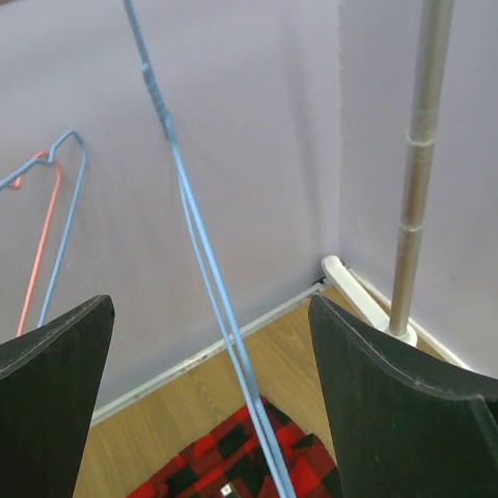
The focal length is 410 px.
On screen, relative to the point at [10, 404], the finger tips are higher.
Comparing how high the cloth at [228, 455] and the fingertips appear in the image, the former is lower.
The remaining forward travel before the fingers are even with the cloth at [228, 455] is 5 centimetres.
